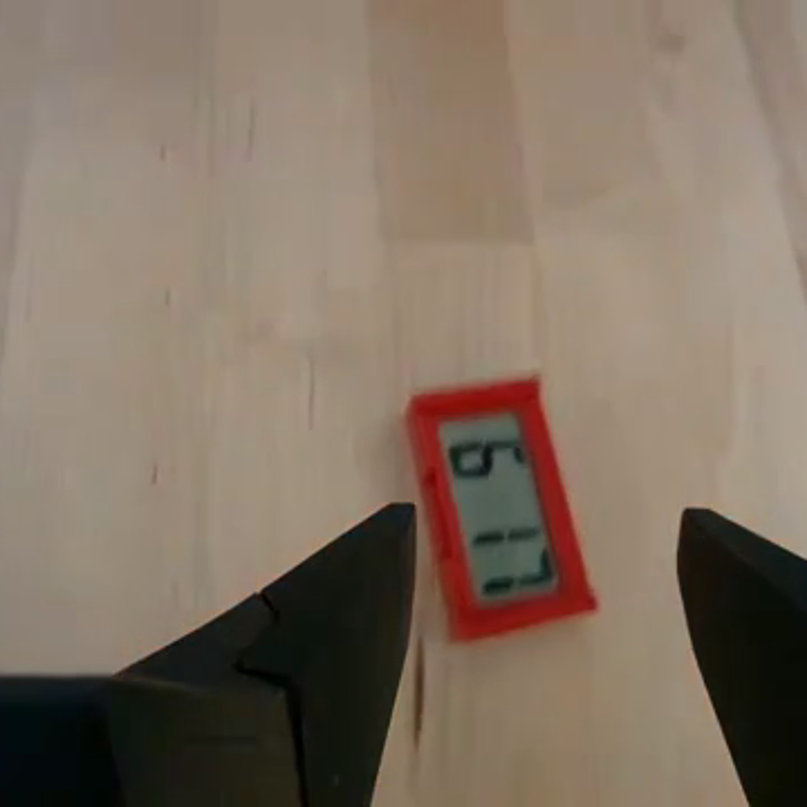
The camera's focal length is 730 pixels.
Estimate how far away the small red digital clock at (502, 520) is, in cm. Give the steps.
Actual size: about 6.0 cm
Edge pixels: (474, 389), (525, 626)
Size in pixels = sqrt((525 - 474)^2 + (626 - 389)^2) = 242 px
Depth = focal length * actual size / size in pixels = 730 * 6.0 / 242 = 18.1 cm
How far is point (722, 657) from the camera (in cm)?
9.0
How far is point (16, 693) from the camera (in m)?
0.04
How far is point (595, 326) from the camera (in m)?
0.22
